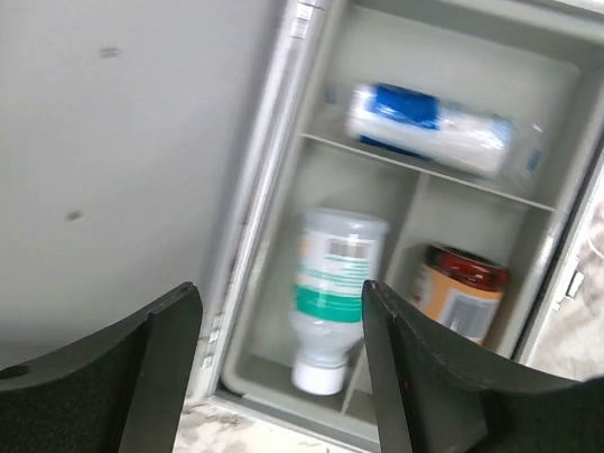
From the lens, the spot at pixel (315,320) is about 22.6 centimeters away.
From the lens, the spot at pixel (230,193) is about 25.4 centimeters away.
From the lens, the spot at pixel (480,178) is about 23.3 centimeters away.
